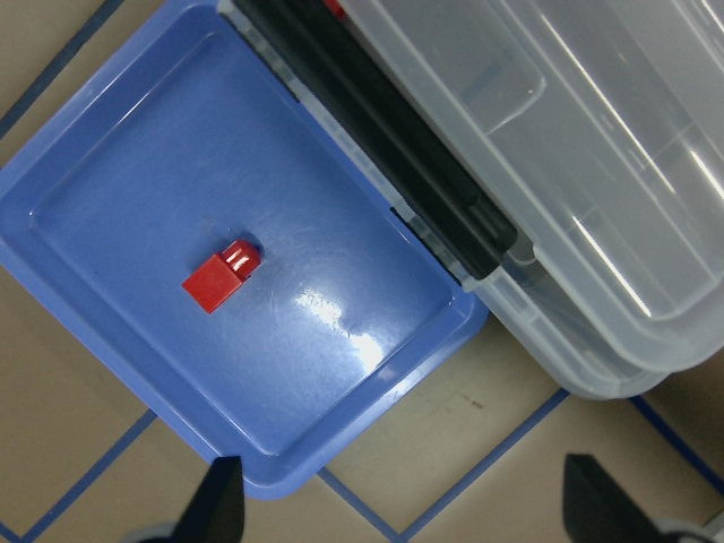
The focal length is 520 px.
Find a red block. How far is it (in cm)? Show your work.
Position in the image: (224, 272)
Endpoints: (195, 299), (253, 246)
Size in pixels = sqrt((253 - 195)**2 + (299 - 246)**2) = 79 px
True size ~ 5.8 cm
Depth = focal length * true size / size in pixels = 520 * 5.8 / 79 = 38.2 cm
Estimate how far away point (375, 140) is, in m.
0.242
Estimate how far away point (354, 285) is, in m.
0.428
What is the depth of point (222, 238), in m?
0.420
